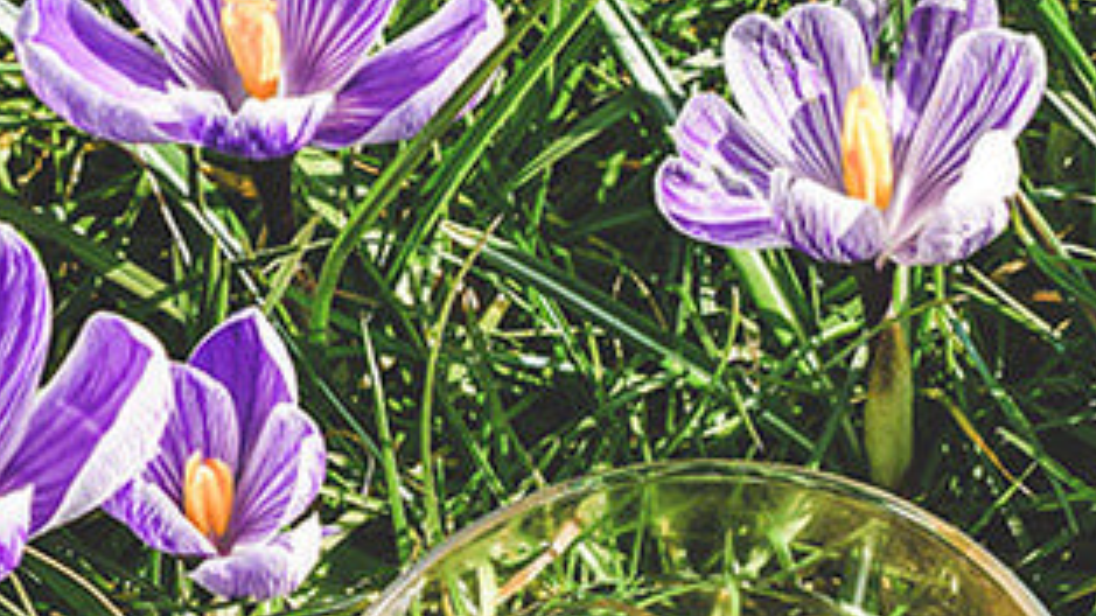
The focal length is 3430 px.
[request] how far between the crocus petal @ 141,85 and point 320,379
A. 9 cm B. 3 cm C. 5 cm
[reply] C.
[request] Estimate the true distance between point 968,449 and point 775,600.
A. 18 cm B. 11 cm C. 6 cm
[reply] C.
[request] How far off is point 320,379 from whoever took this picture?
A. 67 cm B. 45 cm
[reply] B.
